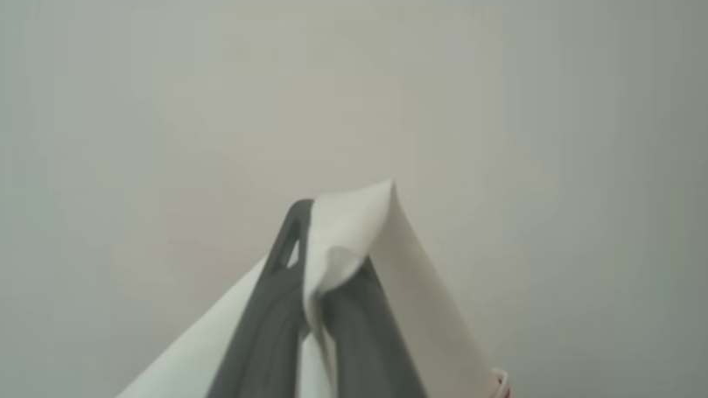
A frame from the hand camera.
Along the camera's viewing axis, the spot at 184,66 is 37.4 centimetres out.
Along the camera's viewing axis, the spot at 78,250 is 46.3 centimetres out.
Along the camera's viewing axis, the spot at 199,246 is 42.7 centimetres out.
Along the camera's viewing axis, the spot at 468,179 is 35.4 centimetres out.
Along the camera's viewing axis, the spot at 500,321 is 38.4 centimetres out.
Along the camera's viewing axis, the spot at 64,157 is 43.2 centimetres out.
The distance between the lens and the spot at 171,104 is 38.8 centimetres.
